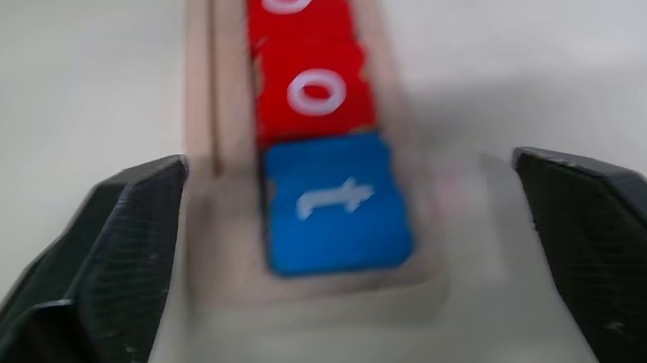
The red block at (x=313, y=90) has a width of 2.8 cm.
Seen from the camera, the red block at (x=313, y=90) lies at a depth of 11.2 cm.
